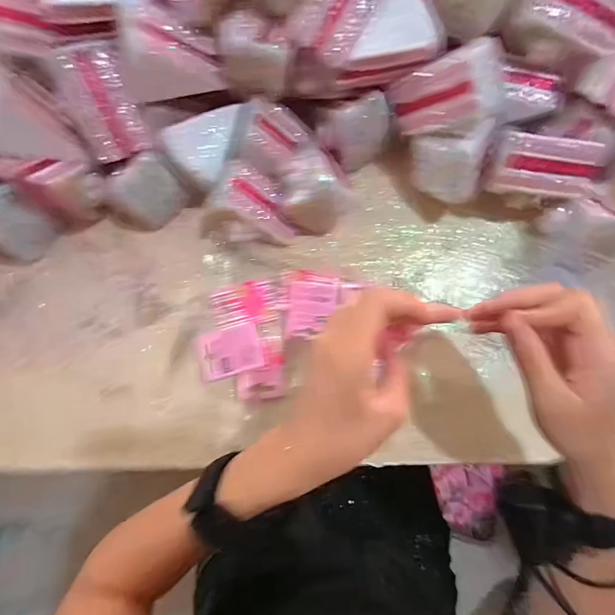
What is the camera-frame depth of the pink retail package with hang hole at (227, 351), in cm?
36.0
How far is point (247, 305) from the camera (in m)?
0.368
